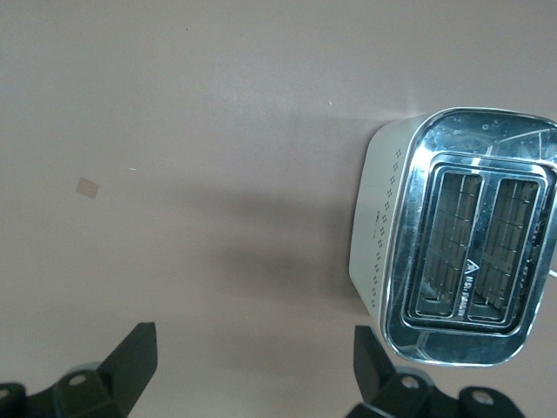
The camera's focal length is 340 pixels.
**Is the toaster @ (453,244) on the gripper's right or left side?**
right

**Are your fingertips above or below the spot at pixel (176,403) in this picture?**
above

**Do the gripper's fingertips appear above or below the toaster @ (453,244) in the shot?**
below

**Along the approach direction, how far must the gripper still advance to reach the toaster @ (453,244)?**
roughly 16.7 centimetres

